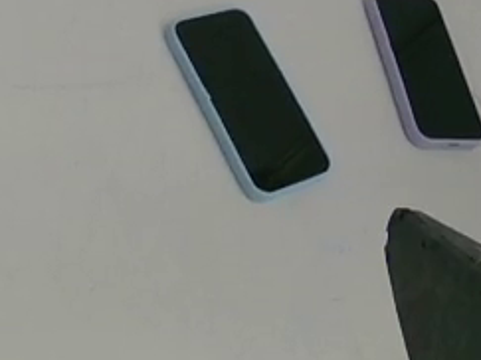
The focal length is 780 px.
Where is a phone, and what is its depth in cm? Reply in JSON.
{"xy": [258, 119], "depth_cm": 56.2}
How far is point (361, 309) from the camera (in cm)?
53.0
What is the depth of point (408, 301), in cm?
13.6
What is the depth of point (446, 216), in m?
0.60
